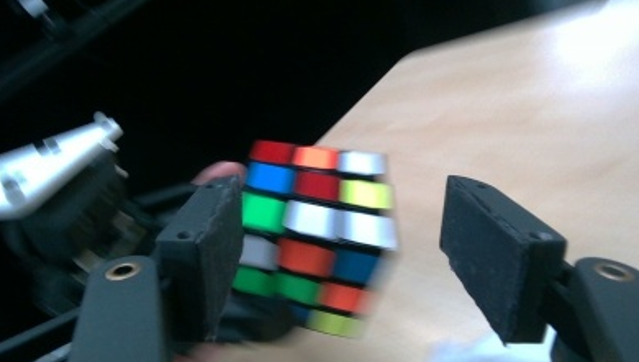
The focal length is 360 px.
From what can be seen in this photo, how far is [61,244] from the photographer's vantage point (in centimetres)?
14.6

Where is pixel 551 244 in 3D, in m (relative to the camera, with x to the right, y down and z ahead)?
(0.043, 0.012, 0.067)

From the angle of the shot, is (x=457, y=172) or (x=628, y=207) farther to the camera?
(x=457, y=172)

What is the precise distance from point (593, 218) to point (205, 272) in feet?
0.767

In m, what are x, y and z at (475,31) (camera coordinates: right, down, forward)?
(0.567, -0.541, 1.289)

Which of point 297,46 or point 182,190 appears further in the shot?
point 297,46

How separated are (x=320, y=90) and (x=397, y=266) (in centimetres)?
99.6

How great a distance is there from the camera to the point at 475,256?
0.276ft

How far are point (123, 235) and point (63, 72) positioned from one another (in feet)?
2.736

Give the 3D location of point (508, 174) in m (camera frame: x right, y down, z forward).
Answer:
(0.146, -0.005, 0.276)

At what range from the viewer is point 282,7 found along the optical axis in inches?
43.55

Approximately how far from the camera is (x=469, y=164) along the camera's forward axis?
31.2cm

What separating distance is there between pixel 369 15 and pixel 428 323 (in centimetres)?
128.6

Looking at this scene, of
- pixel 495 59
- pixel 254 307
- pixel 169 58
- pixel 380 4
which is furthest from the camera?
pixel 380 4

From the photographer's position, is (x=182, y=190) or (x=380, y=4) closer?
(x=182, y=190)

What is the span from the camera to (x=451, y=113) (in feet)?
1.283

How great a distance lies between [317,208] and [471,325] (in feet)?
0.431

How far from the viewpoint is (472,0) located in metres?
1.233

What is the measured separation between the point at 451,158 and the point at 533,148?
0.069m

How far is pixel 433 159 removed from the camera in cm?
34.6

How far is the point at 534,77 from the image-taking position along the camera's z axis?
0.353m

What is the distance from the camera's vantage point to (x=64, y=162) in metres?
0.148

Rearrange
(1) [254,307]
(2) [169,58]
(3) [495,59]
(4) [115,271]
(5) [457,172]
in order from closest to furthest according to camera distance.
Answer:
(4) [115,271]
(1) [254,307]
(5) [457,172]
(3) [495,59]
(2) [169,58]
